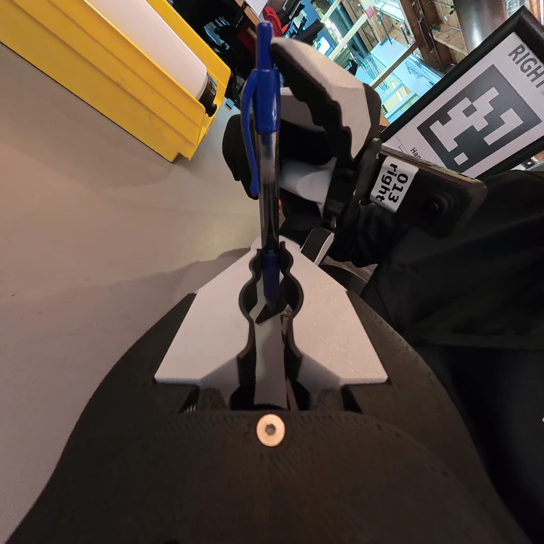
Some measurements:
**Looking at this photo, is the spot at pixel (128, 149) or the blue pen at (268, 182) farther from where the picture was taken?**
the spot at pixel (128, 149)

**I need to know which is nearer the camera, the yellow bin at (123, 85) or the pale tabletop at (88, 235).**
the pale tabletop

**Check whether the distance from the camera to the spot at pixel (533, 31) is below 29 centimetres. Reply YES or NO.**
NO

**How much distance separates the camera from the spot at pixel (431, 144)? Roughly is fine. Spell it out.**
fifty-four centimetres

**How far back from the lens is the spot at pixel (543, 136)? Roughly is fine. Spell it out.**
forty-four centimetres

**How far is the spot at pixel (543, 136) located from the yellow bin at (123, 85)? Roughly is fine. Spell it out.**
seventy-two centimetres

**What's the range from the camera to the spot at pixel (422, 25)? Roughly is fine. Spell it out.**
four hundred fifty-nine centimetres

